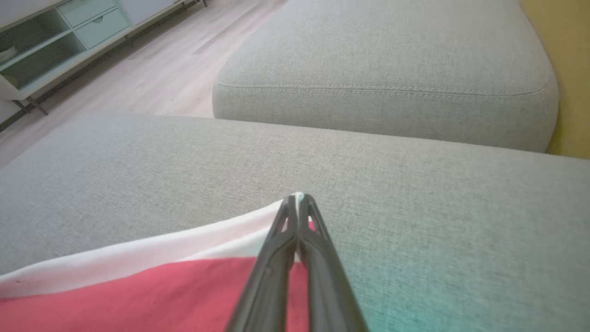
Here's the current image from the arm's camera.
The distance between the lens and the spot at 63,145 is 12 inches.
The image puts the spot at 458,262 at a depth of 4 inches.
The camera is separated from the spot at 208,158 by 8 inches.
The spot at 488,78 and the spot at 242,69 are 14 inches apart.
